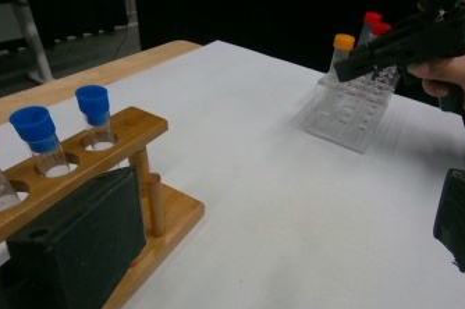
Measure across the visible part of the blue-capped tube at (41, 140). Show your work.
True size ≈ 3.9 cm
Edges: (25, 108), (59, 176)
Size in the image = sqrt((59 - 25)^2 + (176 - 108)^2) = 76 px
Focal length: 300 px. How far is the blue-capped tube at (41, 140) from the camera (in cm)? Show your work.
Depth = focal length * true size / size in the image = 300 * 3.9 / 76 = 15.4 cm
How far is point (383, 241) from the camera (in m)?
0.270
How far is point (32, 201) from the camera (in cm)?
15.1
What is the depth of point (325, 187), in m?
0.317
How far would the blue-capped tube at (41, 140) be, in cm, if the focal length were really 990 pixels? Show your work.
Depth = focal length * true size / size in the image = 990 * 3.9 / 76 = 50.8 cm
